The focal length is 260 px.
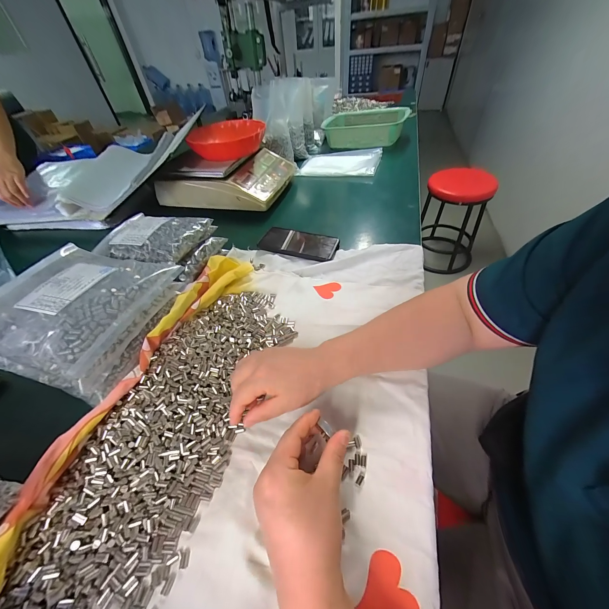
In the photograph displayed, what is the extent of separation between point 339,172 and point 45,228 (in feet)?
2.757

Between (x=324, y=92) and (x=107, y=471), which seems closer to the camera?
(x=107, y=471)

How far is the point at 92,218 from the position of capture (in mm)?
664

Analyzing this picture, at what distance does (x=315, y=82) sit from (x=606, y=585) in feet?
4.074

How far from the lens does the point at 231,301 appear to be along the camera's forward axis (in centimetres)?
44.2

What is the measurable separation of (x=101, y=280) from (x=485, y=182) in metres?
1.599

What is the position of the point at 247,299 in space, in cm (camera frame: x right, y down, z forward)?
(-9.7, -0.8, 44.4)

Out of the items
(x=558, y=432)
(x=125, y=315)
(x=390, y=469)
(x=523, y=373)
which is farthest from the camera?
(x=523, y=373)

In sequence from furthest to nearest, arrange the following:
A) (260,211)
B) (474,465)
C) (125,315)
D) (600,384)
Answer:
1. (260,211)
2. (474,465)
3. (125,315)
4. (600,384)

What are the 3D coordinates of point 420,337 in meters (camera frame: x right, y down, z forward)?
(0.141, 0.040, 0.313)

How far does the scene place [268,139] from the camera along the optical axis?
0.786 metres

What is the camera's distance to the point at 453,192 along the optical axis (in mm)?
1271

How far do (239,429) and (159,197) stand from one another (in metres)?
0.666

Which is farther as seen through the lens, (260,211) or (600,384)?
(260,211)

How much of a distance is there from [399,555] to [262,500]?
0.424ft

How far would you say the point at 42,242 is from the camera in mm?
741

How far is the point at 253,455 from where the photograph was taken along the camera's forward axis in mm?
281

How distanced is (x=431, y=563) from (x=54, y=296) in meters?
0.485

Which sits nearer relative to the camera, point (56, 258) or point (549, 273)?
point (549, 273)

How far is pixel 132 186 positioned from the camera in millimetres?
618

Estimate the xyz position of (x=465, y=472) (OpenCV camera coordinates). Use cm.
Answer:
(24.8, 25.9, 39.7)

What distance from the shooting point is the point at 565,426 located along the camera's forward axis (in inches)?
8.17

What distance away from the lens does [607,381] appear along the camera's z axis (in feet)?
0.587
